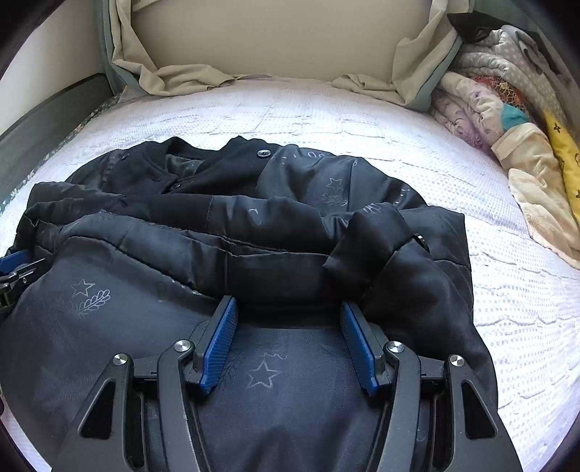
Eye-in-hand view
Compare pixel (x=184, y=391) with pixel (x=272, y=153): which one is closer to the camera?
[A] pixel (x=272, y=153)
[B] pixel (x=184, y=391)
B
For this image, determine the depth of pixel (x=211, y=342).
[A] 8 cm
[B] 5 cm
A
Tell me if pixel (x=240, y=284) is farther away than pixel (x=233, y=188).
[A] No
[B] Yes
A
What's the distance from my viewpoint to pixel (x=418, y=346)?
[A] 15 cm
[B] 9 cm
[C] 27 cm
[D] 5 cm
B
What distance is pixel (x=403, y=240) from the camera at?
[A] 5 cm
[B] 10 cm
B
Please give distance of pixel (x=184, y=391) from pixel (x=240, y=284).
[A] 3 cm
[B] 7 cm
B
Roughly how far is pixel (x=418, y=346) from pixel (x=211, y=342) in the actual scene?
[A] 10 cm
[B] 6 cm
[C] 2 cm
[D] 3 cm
A
